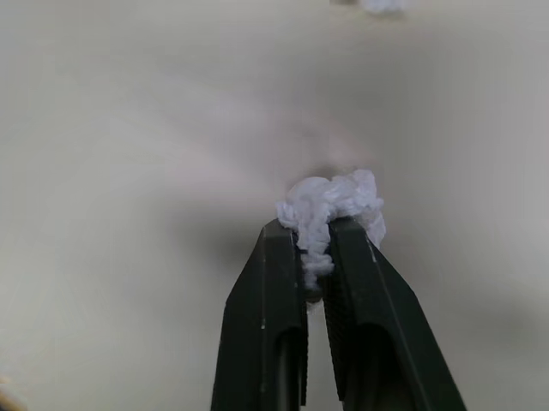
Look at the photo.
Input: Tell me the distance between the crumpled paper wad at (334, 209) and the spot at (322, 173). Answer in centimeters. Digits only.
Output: 2.7
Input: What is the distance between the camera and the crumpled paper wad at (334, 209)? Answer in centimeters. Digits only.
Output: 8.3
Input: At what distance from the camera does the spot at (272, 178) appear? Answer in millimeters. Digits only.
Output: 110
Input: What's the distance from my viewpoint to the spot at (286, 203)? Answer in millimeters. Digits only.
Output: 92
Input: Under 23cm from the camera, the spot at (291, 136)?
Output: yes
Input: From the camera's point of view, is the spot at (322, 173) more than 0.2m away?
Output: no
